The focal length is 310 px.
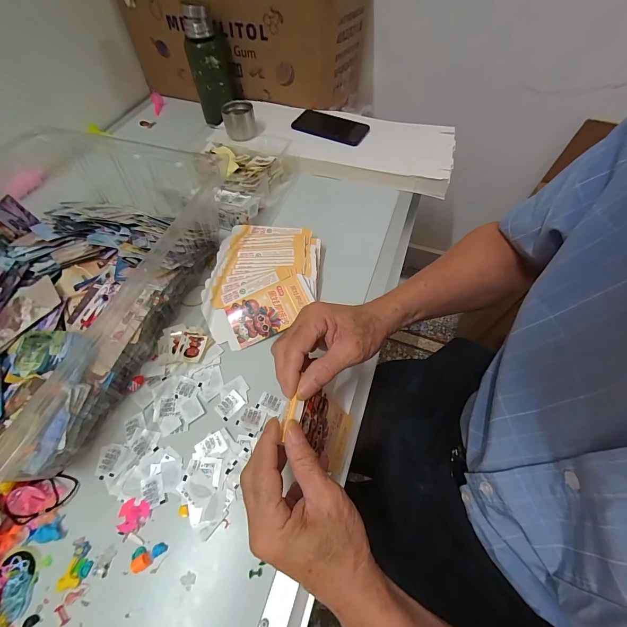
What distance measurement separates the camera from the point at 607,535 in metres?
0.176

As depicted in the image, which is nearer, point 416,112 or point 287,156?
point 287,156

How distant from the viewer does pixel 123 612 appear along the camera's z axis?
284mm

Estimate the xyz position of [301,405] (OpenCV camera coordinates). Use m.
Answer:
(-0.011, 0.083, 0.280)

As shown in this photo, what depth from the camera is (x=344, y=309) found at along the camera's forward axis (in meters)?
0.312

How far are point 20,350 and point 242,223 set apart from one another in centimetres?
33.6

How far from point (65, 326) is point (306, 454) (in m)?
0.333

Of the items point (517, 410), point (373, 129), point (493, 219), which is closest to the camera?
point (517, 410)

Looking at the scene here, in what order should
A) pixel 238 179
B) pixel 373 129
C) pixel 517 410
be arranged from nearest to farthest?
pixel 517 410 → pixel 238 179 → pixel 373 129

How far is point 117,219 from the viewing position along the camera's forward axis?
45.9 centimetres

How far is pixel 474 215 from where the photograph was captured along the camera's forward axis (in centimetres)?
112.9

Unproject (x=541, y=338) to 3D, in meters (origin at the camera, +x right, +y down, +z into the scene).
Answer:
(0.188, 0.021, 0.253)

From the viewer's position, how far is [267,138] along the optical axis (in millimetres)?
613

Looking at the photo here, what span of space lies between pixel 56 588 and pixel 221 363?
10.13 inches

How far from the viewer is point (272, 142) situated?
2.018ft

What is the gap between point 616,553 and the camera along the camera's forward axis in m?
0.172

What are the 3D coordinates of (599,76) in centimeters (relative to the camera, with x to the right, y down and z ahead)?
(63.0, -52.3, 67.7)

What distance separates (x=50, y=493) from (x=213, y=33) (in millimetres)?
826

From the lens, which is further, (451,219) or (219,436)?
(451,219)

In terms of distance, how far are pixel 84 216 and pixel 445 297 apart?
52.1 centimetres

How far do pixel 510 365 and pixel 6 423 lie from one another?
50.3cm

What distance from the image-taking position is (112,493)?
0.333 metres

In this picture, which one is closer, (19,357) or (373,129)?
(19,357)
